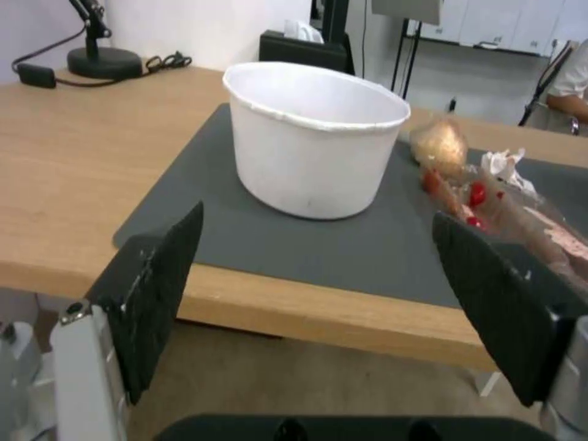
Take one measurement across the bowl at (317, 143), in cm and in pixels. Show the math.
Real size ≈ 18.3 cm
Edges: (230, 115), (386, 166)
Size in pixels = sqrt((386 - 230)^2 + (166 - 115)^2) = 164 px
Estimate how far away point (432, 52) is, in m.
2.689
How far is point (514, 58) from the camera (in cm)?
266.1
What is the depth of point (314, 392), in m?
1.061
